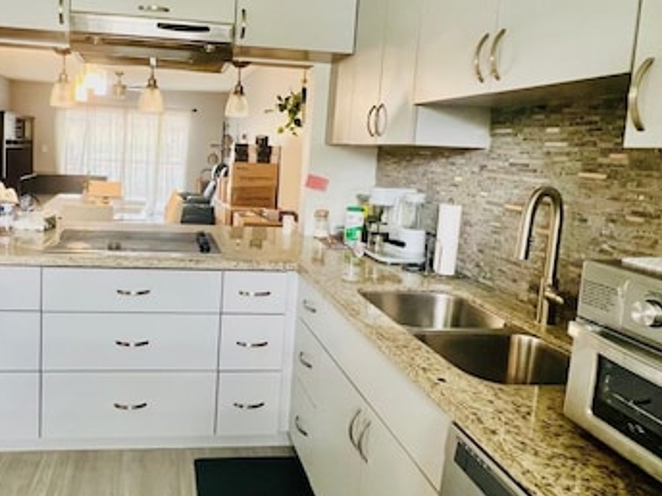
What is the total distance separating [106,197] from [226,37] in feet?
12.1

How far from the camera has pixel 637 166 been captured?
1.45m

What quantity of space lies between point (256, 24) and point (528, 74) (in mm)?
1266

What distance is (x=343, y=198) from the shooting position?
2766 millimetres

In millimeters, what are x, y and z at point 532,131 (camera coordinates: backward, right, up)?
(-1808, 633, 400)

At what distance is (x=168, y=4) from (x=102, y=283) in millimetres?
1212

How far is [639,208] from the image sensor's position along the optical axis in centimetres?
144

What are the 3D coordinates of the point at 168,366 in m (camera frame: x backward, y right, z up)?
(-2.03, -0.70, -0.49)

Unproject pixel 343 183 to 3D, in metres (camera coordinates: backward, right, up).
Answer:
(-2.76, 0.03, 0.36)

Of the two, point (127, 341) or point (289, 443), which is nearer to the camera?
point (127, 341)

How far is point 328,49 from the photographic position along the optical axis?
2.24 m

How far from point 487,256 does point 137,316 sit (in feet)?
4.47

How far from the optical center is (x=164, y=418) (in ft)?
6.82

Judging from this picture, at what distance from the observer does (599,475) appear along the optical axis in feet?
2.92

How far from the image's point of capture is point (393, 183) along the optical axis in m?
2.66

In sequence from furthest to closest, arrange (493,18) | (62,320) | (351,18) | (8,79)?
(8,79) → (351,18) → (62,320) → (493,18)

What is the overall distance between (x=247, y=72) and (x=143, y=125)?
2.21m

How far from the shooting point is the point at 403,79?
6.13 ft

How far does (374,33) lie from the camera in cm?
209

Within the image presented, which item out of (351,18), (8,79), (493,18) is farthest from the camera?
(8,79)

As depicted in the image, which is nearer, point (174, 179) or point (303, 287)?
point (303, 287)

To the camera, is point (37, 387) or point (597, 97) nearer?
point (597, 97)

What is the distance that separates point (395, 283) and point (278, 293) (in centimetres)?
51
